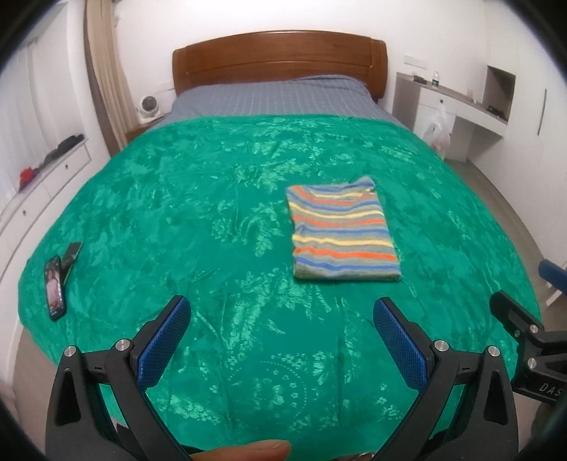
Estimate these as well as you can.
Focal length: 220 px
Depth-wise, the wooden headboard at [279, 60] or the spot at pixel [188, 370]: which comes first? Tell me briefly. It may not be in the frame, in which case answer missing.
The spot at pixel [188, 370] is nearer the lens.
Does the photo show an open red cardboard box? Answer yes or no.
No.
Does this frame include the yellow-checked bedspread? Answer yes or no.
No.
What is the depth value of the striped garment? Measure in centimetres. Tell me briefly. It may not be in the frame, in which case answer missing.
About 36.6 centimeters from the camera.
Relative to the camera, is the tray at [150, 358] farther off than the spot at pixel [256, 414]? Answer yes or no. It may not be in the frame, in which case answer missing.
missing
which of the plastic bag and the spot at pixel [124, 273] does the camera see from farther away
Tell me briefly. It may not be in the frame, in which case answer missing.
I think the plastic bag.
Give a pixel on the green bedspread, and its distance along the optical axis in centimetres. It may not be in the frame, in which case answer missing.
[212, 213], 44.9 centimeters
